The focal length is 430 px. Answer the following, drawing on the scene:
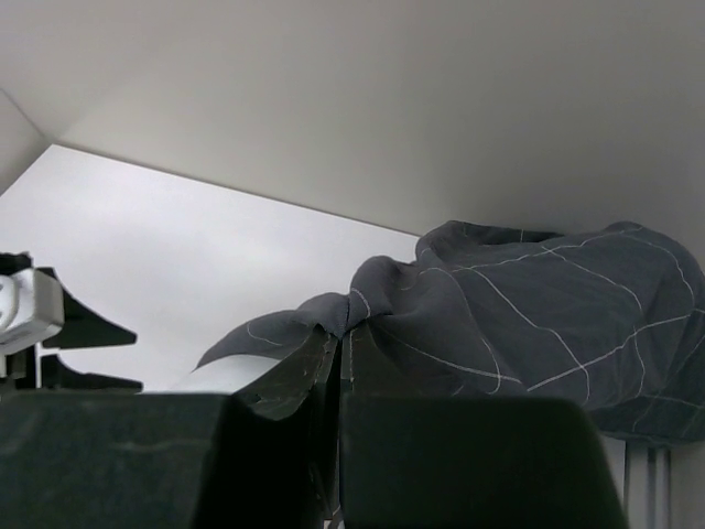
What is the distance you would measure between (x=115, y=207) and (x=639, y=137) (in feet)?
2.645

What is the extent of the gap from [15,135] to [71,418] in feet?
3.457

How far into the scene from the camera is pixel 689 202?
486mm

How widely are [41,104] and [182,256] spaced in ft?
1.305

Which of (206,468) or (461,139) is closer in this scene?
(206,468)

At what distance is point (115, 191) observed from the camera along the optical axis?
0.796 m

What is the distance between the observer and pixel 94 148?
83.6 cm

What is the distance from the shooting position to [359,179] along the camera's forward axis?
64.3 centimetres

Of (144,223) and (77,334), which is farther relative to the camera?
(144,223)

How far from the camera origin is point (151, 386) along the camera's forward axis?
59.9 centimetres

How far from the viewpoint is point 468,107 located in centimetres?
47.9

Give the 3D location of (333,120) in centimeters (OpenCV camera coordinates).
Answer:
(-3.8, -18.3, 56.3)

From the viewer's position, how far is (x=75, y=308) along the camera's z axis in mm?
370

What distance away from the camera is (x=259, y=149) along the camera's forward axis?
2.181 feet

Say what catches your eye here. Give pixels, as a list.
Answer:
- pillowcase (519, 313)

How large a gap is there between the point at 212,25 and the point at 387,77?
0.717 feet

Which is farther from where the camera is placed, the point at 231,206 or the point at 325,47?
the point at 231,206

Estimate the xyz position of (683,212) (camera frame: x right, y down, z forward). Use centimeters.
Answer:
(37.4, -5.7, 49.8)
